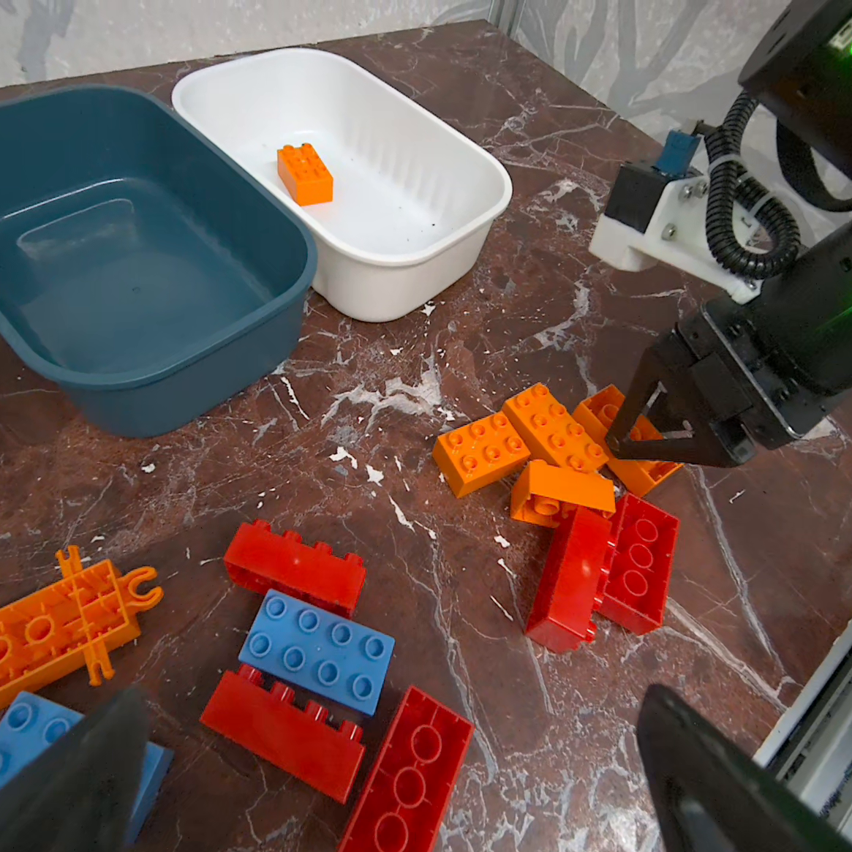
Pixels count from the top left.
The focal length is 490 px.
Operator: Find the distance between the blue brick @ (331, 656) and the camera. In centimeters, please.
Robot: about 22.1 centimetres
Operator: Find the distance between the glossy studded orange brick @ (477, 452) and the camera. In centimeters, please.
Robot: about 28.9 centimetres
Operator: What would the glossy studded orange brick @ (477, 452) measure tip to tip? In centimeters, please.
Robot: about 5.0 centimetres
